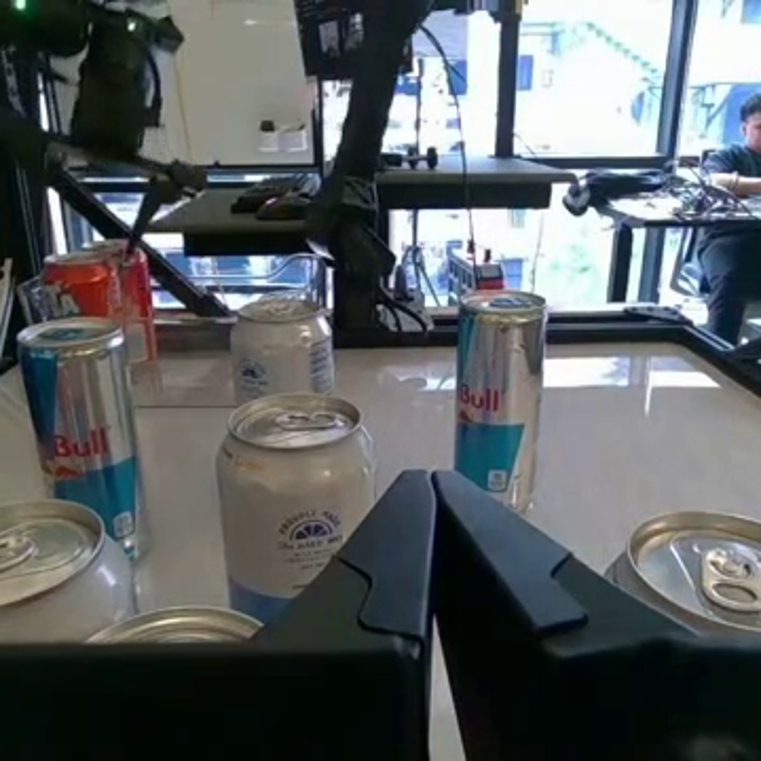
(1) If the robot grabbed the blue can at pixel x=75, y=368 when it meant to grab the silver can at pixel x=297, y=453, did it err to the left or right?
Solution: left
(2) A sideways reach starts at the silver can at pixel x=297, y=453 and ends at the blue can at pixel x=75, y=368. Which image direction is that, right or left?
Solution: left
